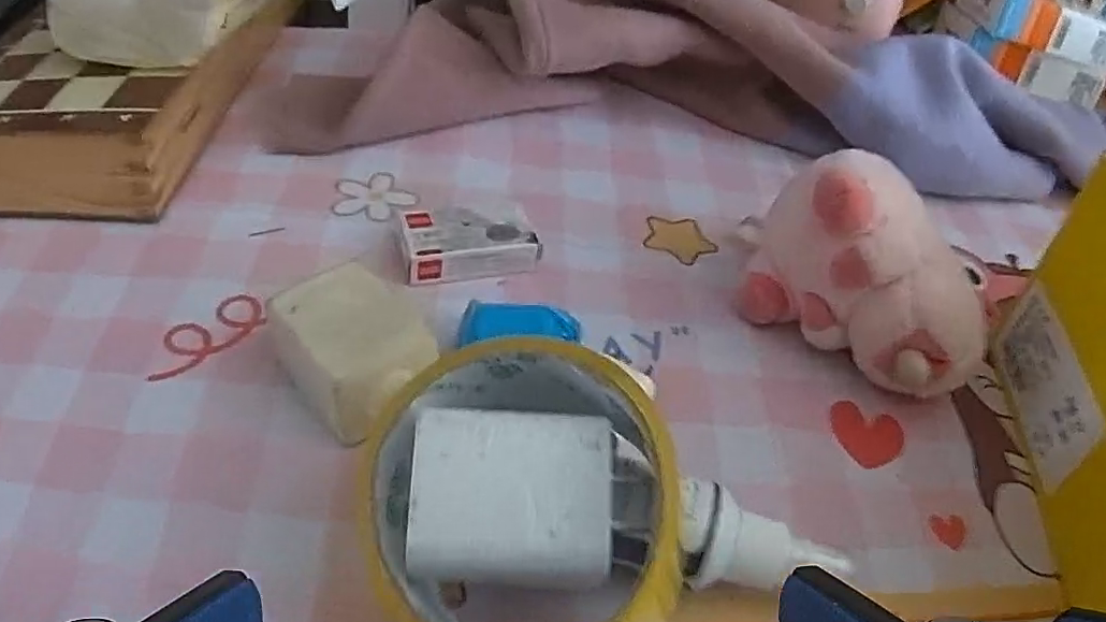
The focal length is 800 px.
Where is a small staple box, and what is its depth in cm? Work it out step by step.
Pixel: (465, 242)
Edge pixels: (400, 249), (537, 238)
Size in pixels = √((537 - 400)² + (249 - 238)²) = 137 px
True size ≈ 5.6 cm
Depth = focal length × true size / size in pixels = 800 × 5.6 / 137 = 32.7 cm
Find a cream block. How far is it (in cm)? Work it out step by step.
Pixel: (347, 351)
Edge pixels: (294, 385), (415, 304)
Size in pixels = √((415 - 294)² + (385 - 304)²) = 146 px
True size ≈ 4.9 cm
Depth = focal length × true size / size in pixels = 800 × 4.9 / 146 = 26.8 cm
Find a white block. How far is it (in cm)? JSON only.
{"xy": [509, 501], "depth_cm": 19.5}
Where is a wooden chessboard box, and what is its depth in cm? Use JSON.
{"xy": [68, 124], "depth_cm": 29.1}
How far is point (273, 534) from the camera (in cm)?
23.8
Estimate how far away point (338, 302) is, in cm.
26.7
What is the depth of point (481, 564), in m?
0.192
